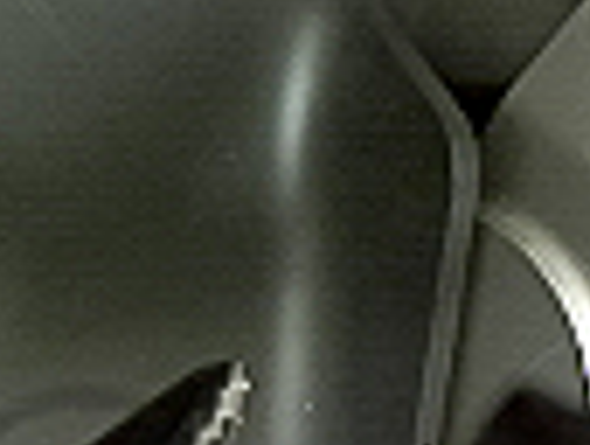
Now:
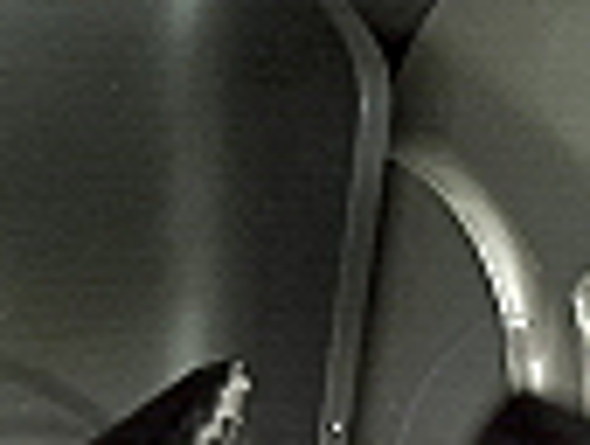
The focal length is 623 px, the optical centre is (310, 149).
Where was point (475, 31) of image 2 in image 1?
[556, 108]
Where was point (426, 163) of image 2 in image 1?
[513, 225]
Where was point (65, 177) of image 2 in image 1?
[193, 237]
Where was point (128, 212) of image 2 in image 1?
[243, 266]
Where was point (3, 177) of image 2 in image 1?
[143, 240]
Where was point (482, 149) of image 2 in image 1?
[565, 214]
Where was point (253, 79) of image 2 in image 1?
[353, 148]
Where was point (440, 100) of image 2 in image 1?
[523, 168]
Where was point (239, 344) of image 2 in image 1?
[336, 382]
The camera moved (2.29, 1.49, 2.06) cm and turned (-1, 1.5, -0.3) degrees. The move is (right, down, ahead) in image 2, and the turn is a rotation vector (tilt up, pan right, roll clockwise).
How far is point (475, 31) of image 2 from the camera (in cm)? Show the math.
Same point in image 1: (556, 108)
Lens distortion: small
Corrected for the turn = (556, 108) rotated by (1, -1.5, 0.3) degrees = (538, 99)
Shift in y = 99 - 31 = 68 px
Pixels from centre = 99 - 149 = -50 px
Depth = (focal length * move down - pixels from centre * move ahead) / shift = (623 * 1.49 - (-50) * 2.06) / 68 = (928.27 - (-103)) / 68 = 1031.27 / 68 = 15.2 cm
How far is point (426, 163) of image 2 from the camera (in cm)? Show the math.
Same point in image 1: (513, 225)
Lens distortion: small
Corrected for the turn = (513, 225) rotated by (1, -1.5, 0.3) degrees = (494, 214)
Shift in x = 494 - 426 = 68 px
Pixels from centre = 494 - 310 = 184 px
Depth = (focal length * move right - pixels from centre * move ahead) / shift = (623 * 2.29 - 184 * 2.06) / 68 = (1426.67 - 379.04) / 68 = 1047.63 / 68 = 15.4 cm
